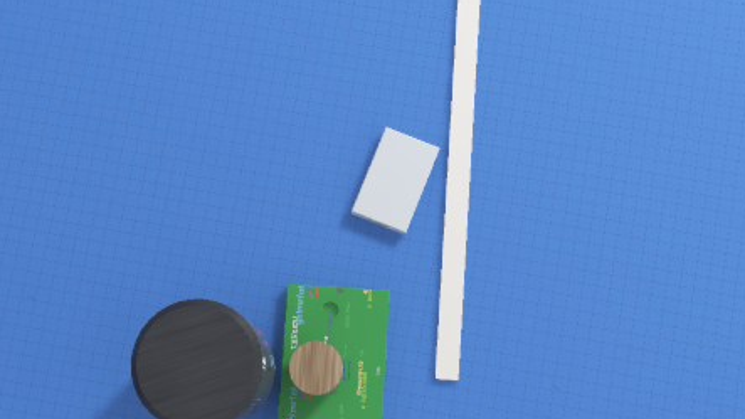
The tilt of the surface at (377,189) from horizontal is 0 degrees.
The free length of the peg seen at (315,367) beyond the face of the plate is 1.0 inches.
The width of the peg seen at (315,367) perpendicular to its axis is 1.3 inches.
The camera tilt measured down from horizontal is 80 degrees.
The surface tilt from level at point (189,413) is 0 degrees.
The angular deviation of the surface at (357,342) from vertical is 90 degrees.
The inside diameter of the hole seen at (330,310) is 0.4 inches.
